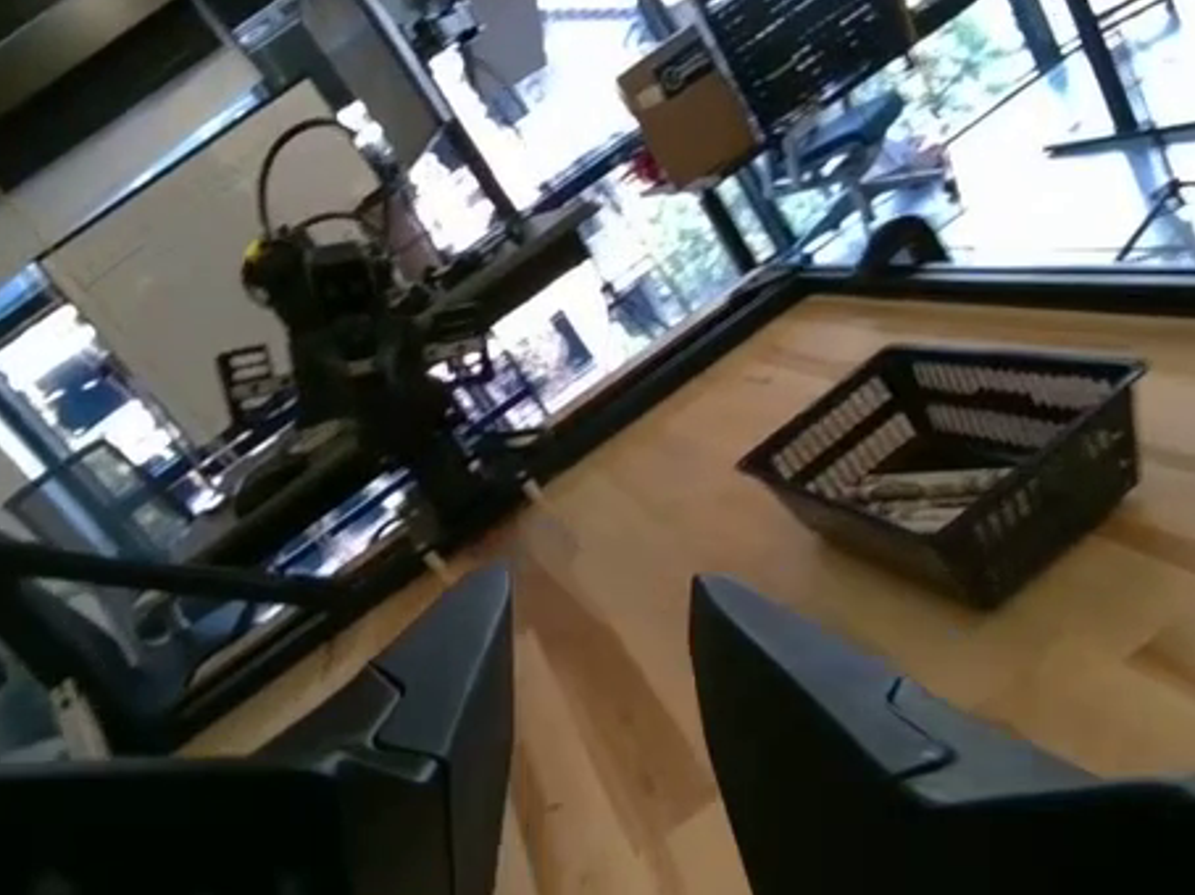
Give your best guess for how wide the black bin is. Give it in centimeters.

17.0

What is the distance between the camera and the black bin? Give it in centimeters.

40.2

